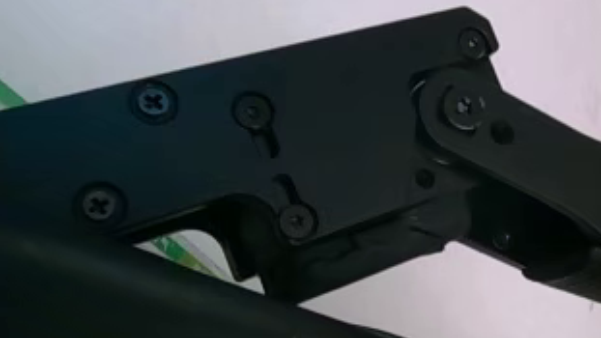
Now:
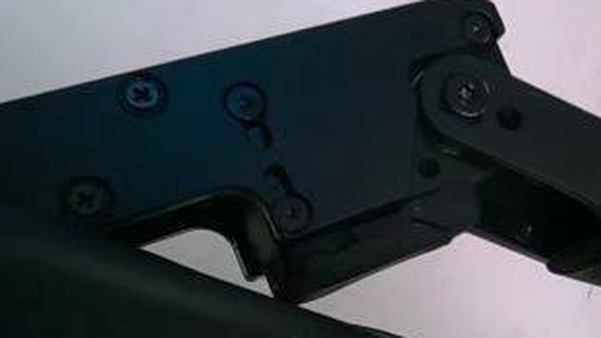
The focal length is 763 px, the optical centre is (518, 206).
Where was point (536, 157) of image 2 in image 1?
moved
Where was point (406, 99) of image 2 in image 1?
moved
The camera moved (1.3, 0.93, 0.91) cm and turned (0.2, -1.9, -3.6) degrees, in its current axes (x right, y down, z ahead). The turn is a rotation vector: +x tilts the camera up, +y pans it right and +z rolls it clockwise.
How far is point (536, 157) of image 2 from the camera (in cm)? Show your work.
Match in image 1: it moved, so can't triangulate
Depth ≈ 8.9 cm
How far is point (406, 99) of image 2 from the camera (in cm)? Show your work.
Match in image 1: it moved, so can't triangulate
Depth ≈ 8.5 cm
